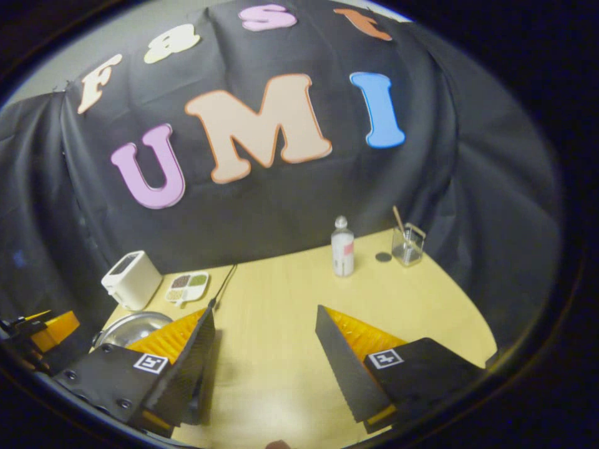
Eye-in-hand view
Say which is nearer to the lens: the spot at pixel (252,269) or the light wood table at (274,299).
The light wood table at (274,299).
I want to know how far the spot at pixel (258,255) is from the camera. (Unit: millimetres)
709 mm.
Determine whether the spot at pixel (363,292) is positioned farther from the camera than the spot at pixel (263,204). (yes/no)
No.
From this vantage point, how far off is the spot at pixel (278,297) in millimetres?
531 mm.
